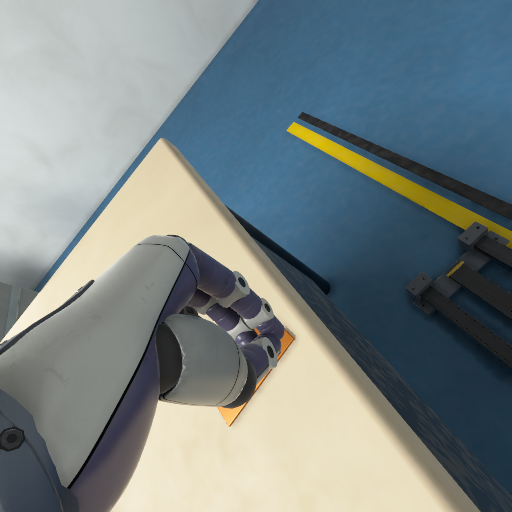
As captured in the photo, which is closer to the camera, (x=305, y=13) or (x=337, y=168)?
(x=337, y=168)

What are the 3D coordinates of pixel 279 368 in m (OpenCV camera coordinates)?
(0.021, 0.099, 0.268)

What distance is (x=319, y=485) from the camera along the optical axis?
0.214 meters

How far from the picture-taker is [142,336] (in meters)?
0.085

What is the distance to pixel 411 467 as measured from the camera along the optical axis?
18.9 cm

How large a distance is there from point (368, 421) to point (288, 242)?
1.180 meters

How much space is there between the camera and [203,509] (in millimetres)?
260

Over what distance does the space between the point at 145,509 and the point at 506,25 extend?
5.767 ft

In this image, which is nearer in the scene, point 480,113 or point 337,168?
point 480,113

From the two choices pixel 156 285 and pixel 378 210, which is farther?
pixel 378 210

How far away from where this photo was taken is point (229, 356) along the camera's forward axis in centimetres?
10.8

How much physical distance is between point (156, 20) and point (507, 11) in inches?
92.41

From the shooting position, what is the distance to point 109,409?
2.68 inches

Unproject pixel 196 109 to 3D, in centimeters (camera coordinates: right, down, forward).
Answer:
(-49.7, -122.4, 254.2)

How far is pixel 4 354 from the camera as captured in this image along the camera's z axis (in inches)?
2.78

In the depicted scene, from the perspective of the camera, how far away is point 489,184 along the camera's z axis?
0.970m

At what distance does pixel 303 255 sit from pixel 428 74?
0.921 metres

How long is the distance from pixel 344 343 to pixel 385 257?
1.968 feet

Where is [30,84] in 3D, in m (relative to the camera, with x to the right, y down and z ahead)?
(-1.702, -1.294, 2.296)

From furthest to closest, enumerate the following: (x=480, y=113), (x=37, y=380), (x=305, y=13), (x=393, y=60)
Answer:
(x=305, y=13) → (x=393, y=60) → (x=480, y=113) → (x=37, y=380)

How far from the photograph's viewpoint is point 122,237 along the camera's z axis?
56.3cm

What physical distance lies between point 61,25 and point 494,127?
2779 millimetres

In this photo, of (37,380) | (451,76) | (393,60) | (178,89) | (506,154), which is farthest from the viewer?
(178,89)
